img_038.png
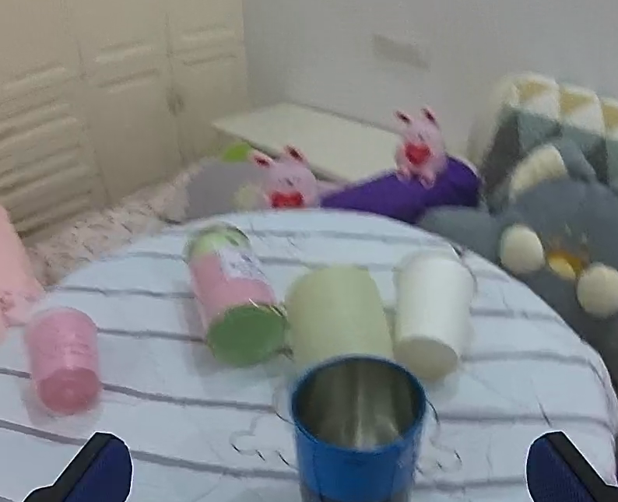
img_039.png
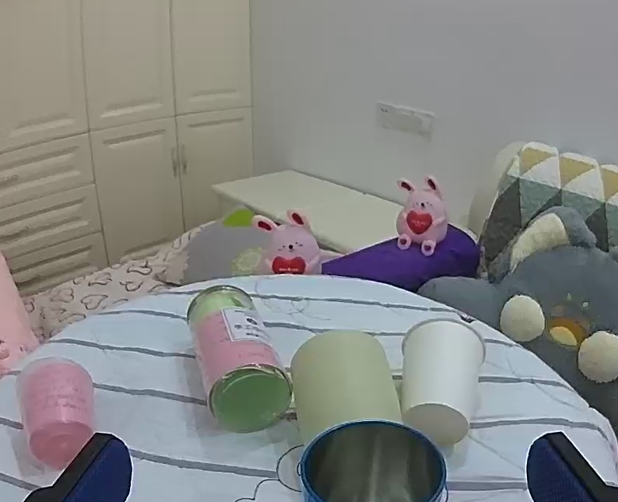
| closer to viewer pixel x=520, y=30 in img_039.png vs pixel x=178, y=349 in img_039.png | pixel x=178, y=349 in img_039.png |
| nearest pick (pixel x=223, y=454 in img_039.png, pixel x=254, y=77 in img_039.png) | pixel x=223, y=454 in img_039.png |
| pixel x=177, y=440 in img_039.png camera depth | 34.4 cm |
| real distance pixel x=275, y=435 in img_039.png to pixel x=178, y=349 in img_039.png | 15.2 cm |
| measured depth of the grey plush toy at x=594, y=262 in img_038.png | 75.5 cm |
